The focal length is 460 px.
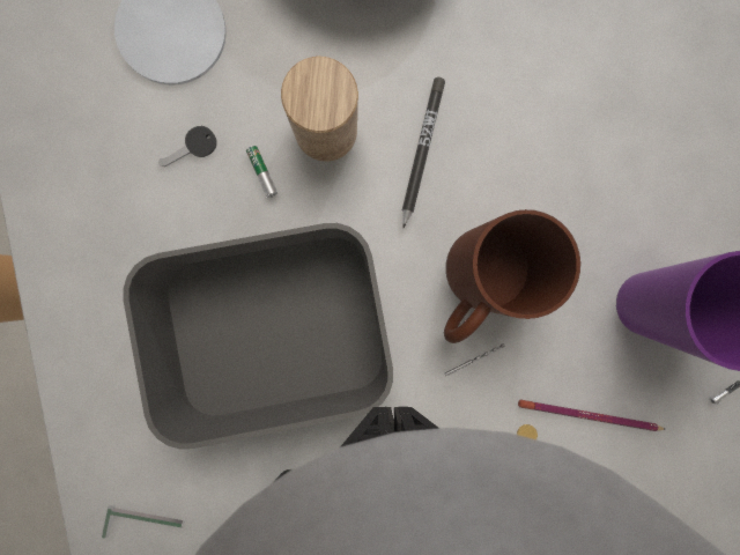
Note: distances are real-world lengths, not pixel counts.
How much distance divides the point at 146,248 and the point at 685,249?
479mm

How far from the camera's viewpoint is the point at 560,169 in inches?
16.16

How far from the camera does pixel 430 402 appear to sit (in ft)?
1.324

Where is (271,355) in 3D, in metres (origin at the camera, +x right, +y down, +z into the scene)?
(-0.086, 0.068, 0.396)

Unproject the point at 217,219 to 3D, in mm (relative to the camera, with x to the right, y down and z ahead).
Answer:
(-132, -51, 399)

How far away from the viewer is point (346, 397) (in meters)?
0.376

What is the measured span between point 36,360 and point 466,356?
0.371 metres

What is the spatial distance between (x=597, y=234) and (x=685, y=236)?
8.1 cm

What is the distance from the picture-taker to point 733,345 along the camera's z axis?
342 millimetres

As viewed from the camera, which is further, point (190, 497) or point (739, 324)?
point (190, 497)

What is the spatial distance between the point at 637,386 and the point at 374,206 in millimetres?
286

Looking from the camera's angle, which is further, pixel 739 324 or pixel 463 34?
pixel 463 34

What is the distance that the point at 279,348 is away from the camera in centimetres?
39.6

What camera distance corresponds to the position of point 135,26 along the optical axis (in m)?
0.394

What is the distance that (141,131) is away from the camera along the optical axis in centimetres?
39.7

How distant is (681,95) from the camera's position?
41.5 centimetres

